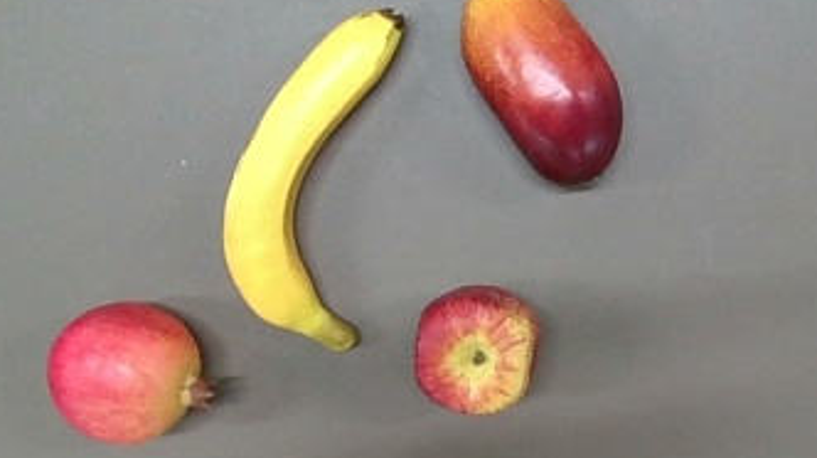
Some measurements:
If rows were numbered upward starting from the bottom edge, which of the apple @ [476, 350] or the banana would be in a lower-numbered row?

the apple

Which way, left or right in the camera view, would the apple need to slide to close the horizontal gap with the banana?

left

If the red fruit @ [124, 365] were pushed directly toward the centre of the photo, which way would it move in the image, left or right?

right

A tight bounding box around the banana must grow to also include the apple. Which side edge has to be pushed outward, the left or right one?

right

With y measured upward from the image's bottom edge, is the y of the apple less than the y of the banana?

yes

